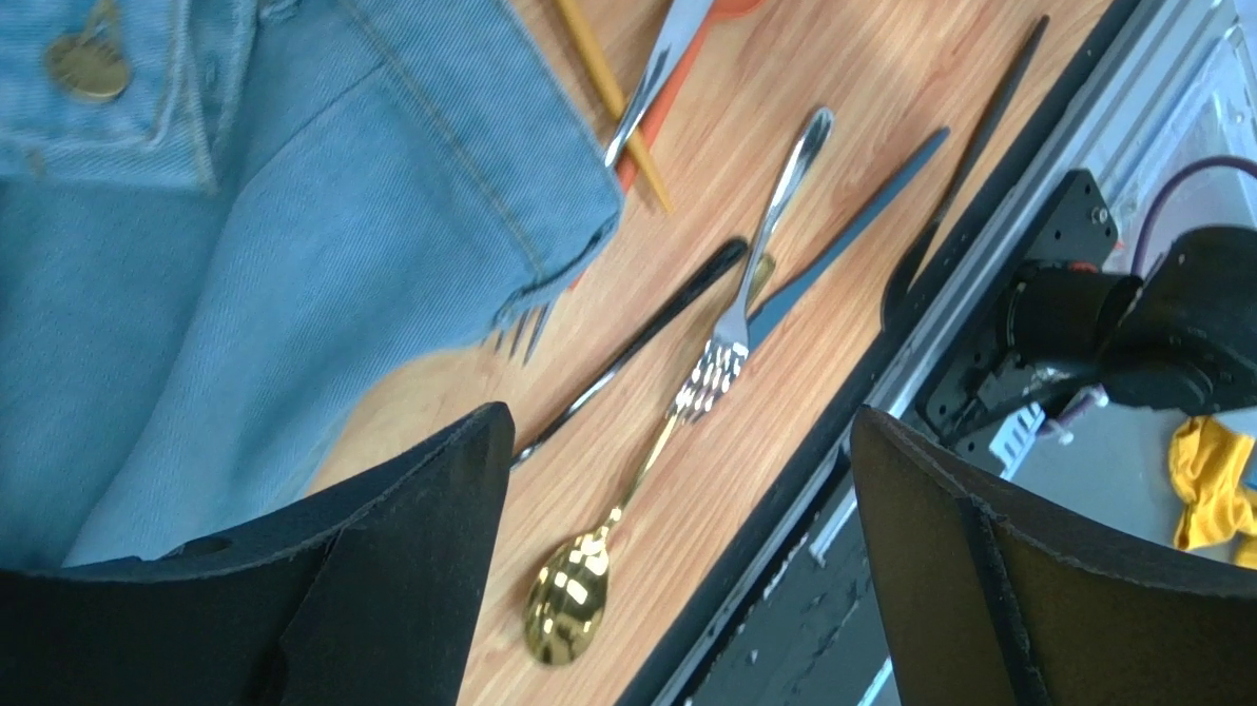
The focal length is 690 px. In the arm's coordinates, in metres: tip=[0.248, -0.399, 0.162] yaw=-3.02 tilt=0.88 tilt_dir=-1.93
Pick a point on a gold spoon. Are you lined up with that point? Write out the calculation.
Gold spoon: at (569, 591)
Going straight down, the gripper lands at: (504, 344)
Gap right in the image ≈ 0.021 m
Gap up in the image ≈ -0.105 m
Image right, in the arm's axes = (cos(yaw), sin(yaw)) = (cos(-3.02), sin(-3.02)) = (-0.993, -0.121)
Image up, in the arm's axes = (-sin(yaw), cos(yaw)) = (0.121, -0.993)
Move = gap right × image right + gap up × image up = 0.021 × (-0.993, -0.121) + (-0.105) × (0.121, -0.993) = (-0.034, 0.102) m
Goal = tip + move = (0.248, -0.399) + (-0.034, 0.102) = (0.214, -0.297) m
Length of the move = √((-0.034)² + 0.102²) = 0.108 m
Lined up (within 0.02 m)? 0.108 ≥ 0.02, so no
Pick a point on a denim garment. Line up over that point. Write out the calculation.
Denim garment: at (288, 219)
Going straight down, the gripper lands at: (504, 344)
Gap right in the image ≈ -0.074 m
Gap up in the image ≈ 0.045 m
Image right, in the arm's axes = (cos(yaw), sin(yaw)) = (cos(-3.02), sin(-3.02)) = (-0.993, -0.121)
Image up, in the arm's axes = (-sin(yaw), cos(yaw)) = (0.121, -0.993)
Move = gap right × image right + gap up × image up = -0.074 × (-0.993, -0.121) + 0.045 × (0.121, -0.993) = (0.079, -0.036) m
Goal = tip + move = (0.248, -0.399) + (0.079, -0.036) = (0.327, -0.435) m
Length of the move = √(0.079² + (-0.036)²) = 0.087 m
Lined up before moving (within 0.02 m)? 0.087 ≥ 0.02, so no
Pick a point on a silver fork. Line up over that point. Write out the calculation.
Silver fork: at (719, 365)
Going straight down, the gripper lands at: (504, 344)
Gap right in the image ≈ 0.098 m
Gap up in the image ≈ -0.014 m
Image right, in the arm's axes = (cos(yaw), sin(yaw)) = (cos(-3.02), sin(-3.02)) = (-0.993, -0.121)
Image up, in the arm's axes = (-sin(yaw), cos(yaw)) = (0.121, -0.993)
Move = gap right × image right + gap up × image up = 0.098 × (-0.993, -0.121) + (-0.014) × (0.121, -0.993) = (-0.099, 0.002) m
Goal = tip + move = (0.248, -0.399) + (-0.099, 0.002) = (0.149, -0.397) m
Length of the move = √((-0.099)² + 0.002²) = 0.099 m
Lined up before moving (within 0.02 m)? 0.099 ≥ 0.02, so no
